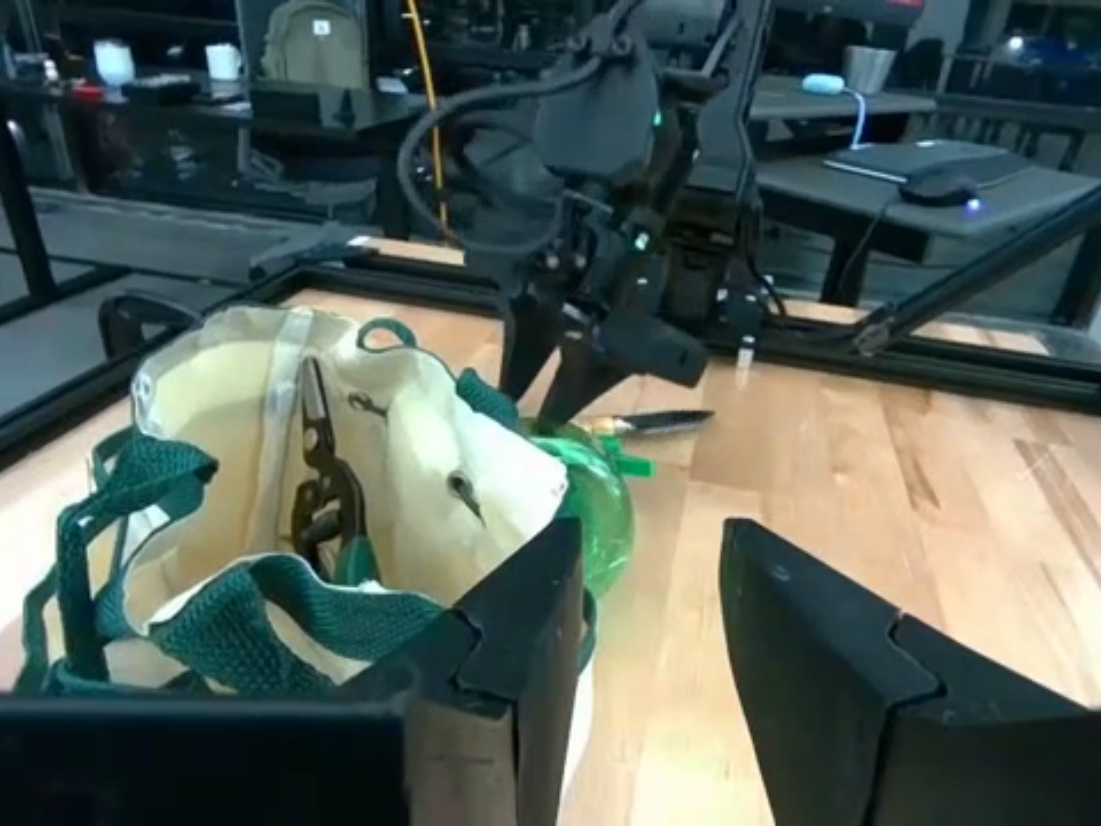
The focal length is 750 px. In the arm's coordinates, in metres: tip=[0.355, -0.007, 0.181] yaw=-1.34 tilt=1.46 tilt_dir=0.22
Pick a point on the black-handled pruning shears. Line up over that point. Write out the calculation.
Black-handled pruning shears: at (317, 460)
Spot straight below the gripper: below the picture
Offset right in the picture ≈ -0.108 m
Offset up in the picture ≈ 0.170 m
Picture right, in the arm's axes = (cos(yaw), sin(yaw)) = (cos(-1.34), sin(-1.34)) = (0.229, -0.973)
Picture up, in the arm's axes = (-sin(yaw), cos(yaw)) = (0.973, 0.229)
Move = offset right × picture right + offset up × picture up = -0.108 × (0.229, -0.973) + 0.170 × (0.973, 0.229) = (0.141, 0.144) m
Target = tip + move = (0.355, -0.007) + (0.141, 0.144) = (0.496, 0.137) m
Distance to move = √(0.141² + 0.144²) = 0.202 m
Lined up already (within 0.02 m)? 0.202 ≥ 0.02, so no
